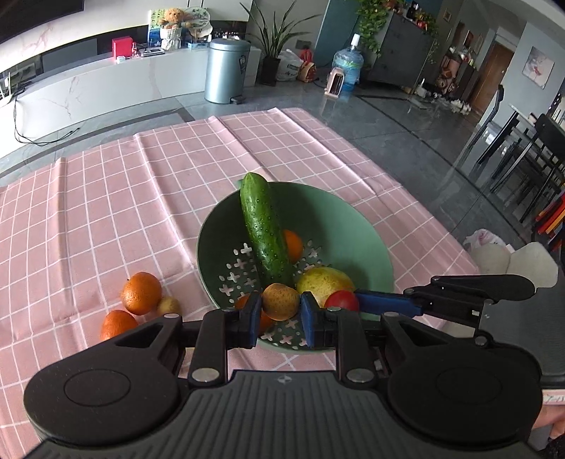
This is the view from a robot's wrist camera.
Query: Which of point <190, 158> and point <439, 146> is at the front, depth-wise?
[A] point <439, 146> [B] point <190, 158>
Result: B
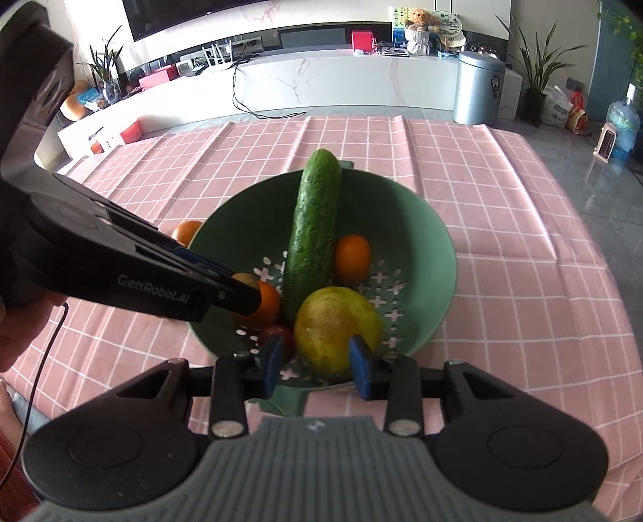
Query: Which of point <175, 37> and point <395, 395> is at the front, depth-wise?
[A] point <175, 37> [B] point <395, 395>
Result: B
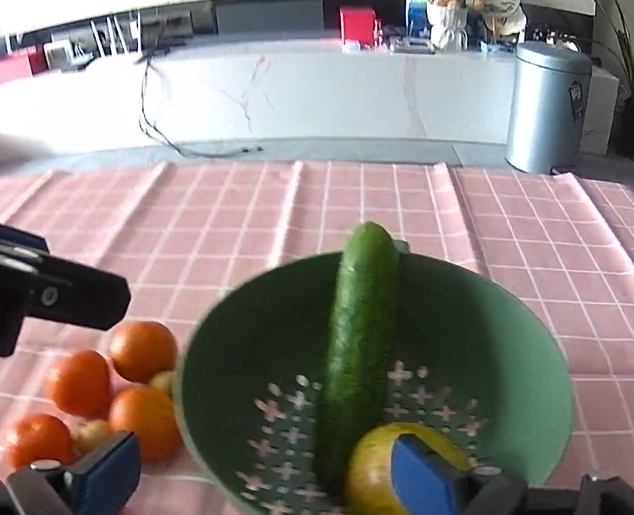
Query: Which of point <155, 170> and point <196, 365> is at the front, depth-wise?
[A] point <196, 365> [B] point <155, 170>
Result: A
